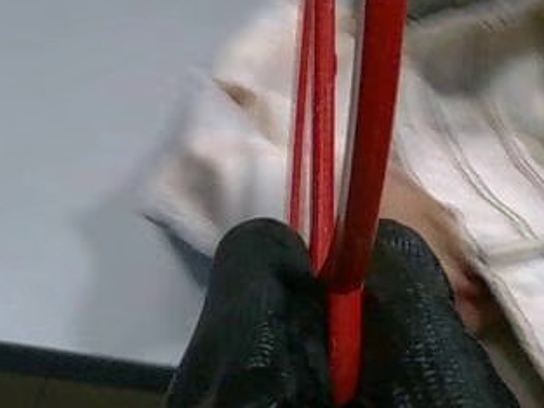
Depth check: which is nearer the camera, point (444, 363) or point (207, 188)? Point (444, 363).
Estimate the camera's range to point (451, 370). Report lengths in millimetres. ~62 mm.
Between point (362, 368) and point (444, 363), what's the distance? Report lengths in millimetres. ~8 mm.
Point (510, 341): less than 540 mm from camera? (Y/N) Y.
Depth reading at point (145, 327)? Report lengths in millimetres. ~251 mm.
